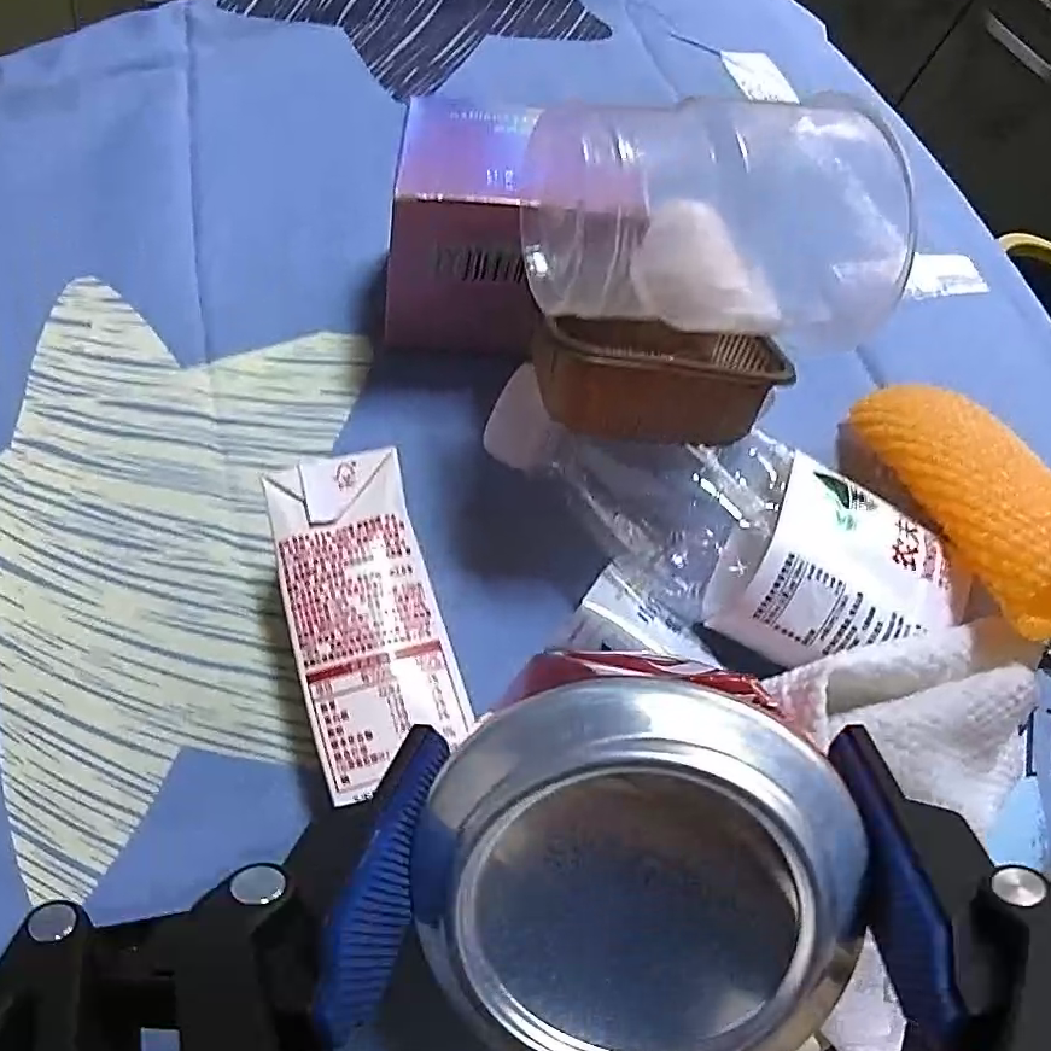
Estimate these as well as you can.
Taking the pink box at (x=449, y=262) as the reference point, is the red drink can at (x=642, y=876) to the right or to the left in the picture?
Right
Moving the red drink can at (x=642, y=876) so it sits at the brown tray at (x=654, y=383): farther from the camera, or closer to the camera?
Farther
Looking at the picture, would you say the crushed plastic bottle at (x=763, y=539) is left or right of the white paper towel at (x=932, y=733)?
Left
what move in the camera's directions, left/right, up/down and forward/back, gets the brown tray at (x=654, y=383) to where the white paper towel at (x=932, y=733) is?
Right: 3.0 in, down: 3.6 in, forward: 0.3 in
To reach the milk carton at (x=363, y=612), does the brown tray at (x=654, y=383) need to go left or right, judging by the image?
Left
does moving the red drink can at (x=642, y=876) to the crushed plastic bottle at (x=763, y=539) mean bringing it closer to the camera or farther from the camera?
Farther
